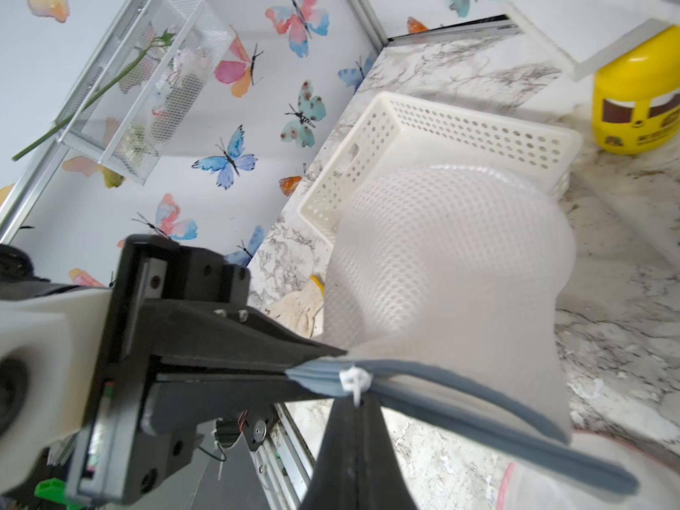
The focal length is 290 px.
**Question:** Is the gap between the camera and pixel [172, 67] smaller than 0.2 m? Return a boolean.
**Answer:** False

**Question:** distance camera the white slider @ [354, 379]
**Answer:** 0.088 m

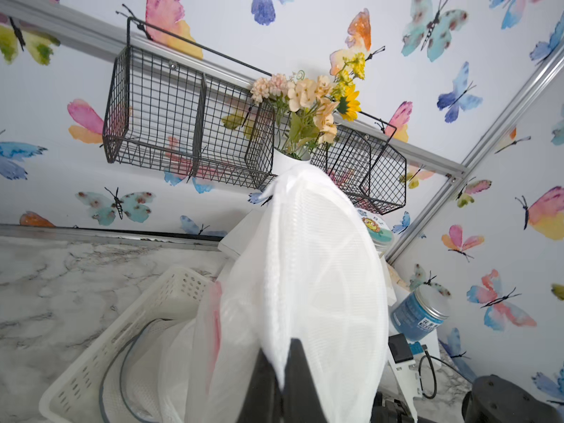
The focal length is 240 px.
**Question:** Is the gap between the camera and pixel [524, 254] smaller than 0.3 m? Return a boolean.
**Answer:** False

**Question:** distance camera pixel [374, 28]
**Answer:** 0.468 m

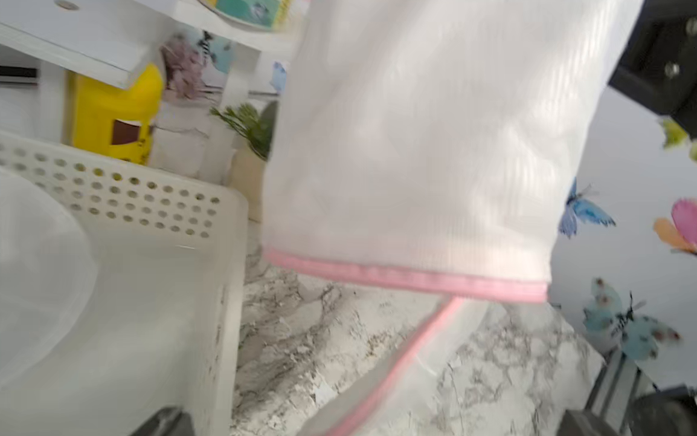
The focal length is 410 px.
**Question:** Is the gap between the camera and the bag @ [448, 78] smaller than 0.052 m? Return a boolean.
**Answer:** False

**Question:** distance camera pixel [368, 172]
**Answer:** 0.136 m

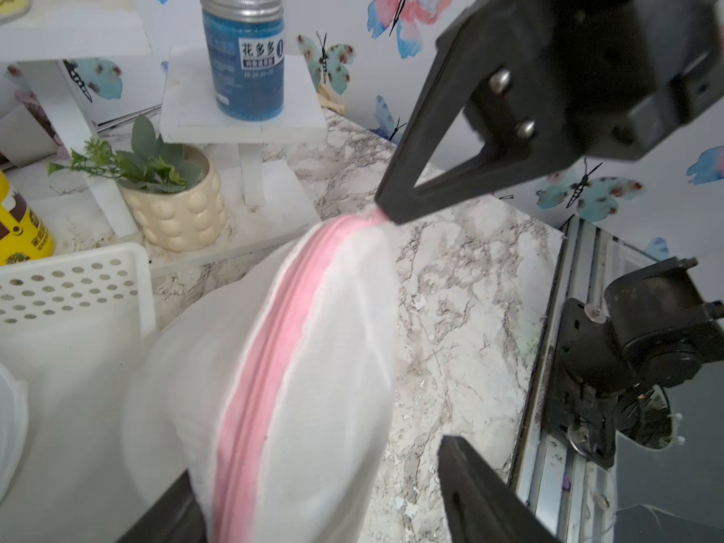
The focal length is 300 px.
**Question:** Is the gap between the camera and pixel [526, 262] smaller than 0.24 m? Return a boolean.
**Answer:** False

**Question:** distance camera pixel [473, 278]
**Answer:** 0.448 m

